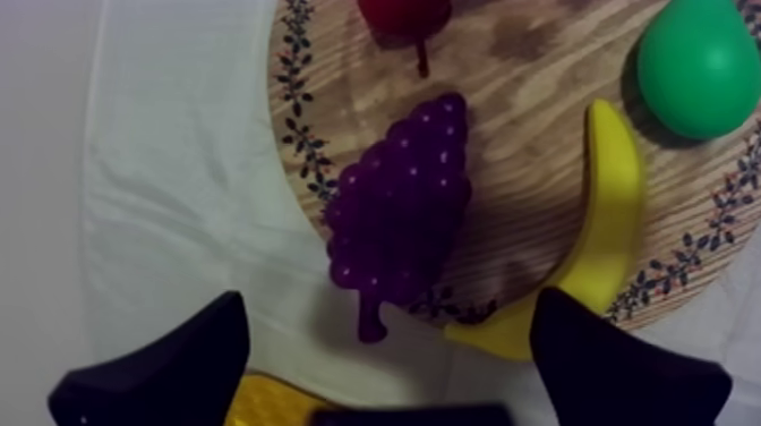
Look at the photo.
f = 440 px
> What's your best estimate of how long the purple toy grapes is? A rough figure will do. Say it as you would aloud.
Twelve centimetres.
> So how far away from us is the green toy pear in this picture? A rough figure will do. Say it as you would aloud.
Fourteen centimetres.
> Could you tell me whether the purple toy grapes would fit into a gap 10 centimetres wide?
Yes.
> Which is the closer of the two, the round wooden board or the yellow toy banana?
The yellow toy banana.
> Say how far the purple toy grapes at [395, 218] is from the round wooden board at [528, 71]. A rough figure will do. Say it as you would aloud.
Eleven centimetres.
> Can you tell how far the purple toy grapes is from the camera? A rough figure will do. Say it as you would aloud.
Twenty-one centimetres.
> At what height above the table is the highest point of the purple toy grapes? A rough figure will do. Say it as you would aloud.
Six centimetres.
